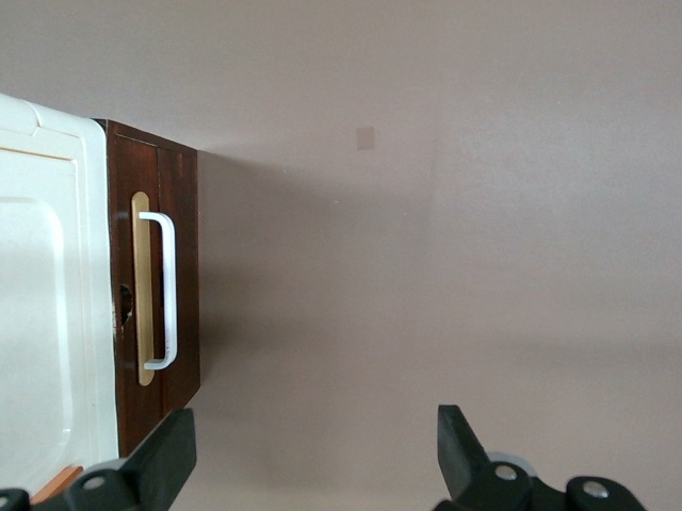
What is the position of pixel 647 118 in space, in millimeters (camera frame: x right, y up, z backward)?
(390, 184, -529)

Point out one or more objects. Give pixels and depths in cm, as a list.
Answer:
- pale wood strip (141, 289): 42.7 cm

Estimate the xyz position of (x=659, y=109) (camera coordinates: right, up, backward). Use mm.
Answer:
(403, 195, -526)

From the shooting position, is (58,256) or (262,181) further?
(262,181)

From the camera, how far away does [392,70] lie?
532 millimetres

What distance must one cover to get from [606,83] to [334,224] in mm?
393

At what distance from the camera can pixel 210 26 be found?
532 millimetres

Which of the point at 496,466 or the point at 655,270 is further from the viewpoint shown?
the point at 655,270

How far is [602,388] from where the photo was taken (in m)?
0.590

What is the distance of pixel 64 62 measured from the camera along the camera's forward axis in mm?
547

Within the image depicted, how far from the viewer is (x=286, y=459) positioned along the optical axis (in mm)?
629

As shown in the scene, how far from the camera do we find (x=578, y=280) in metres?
0.567

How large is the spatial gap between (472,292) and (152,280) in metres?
0.408

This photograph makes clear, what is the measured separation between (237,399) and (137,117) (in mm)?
423

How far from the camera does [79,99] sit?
0.554 m

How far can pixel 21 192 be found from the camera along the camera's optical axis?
282mm

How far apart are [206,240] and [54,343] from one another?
27.9 cm
